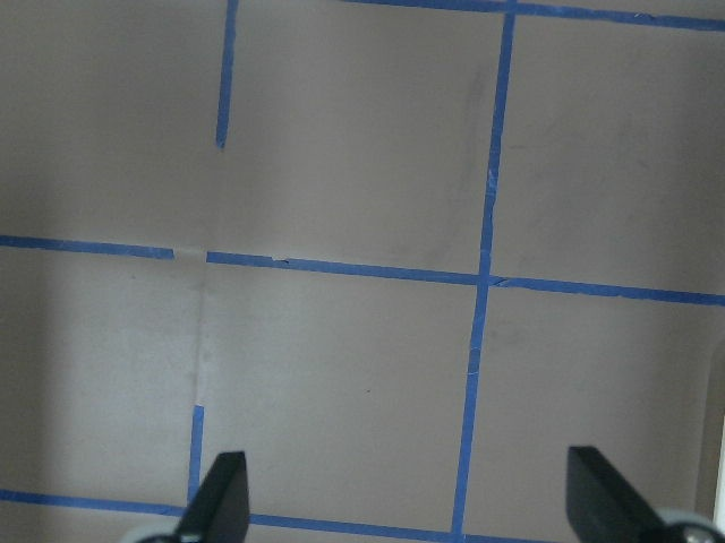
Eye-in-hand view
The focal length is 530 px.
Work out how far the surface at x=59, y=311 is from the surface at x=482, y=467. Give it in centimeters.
approx. 41cm
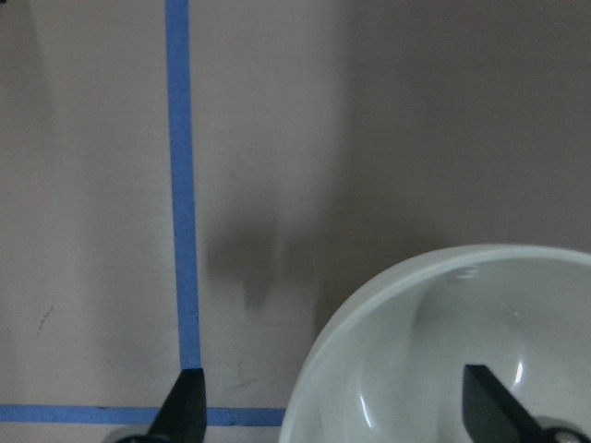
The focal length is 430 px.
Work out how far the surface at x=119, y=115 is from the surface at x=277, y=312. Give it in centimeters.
approx. 11cm
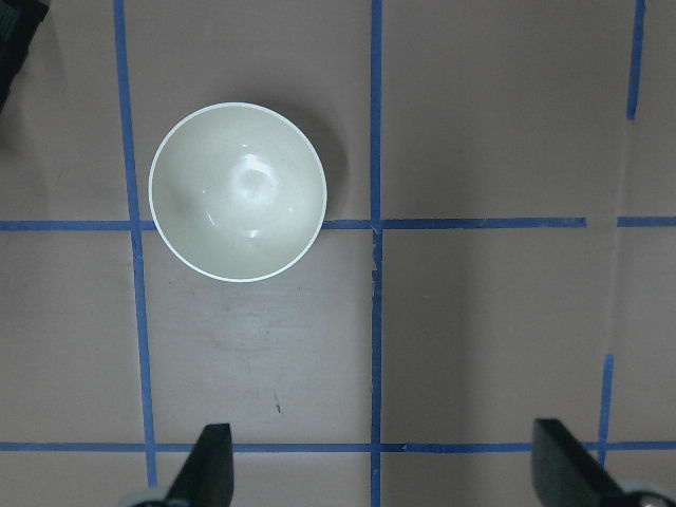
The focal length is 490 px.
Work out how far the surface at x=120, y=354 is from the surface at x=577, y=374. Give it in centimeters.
approx. 47cm
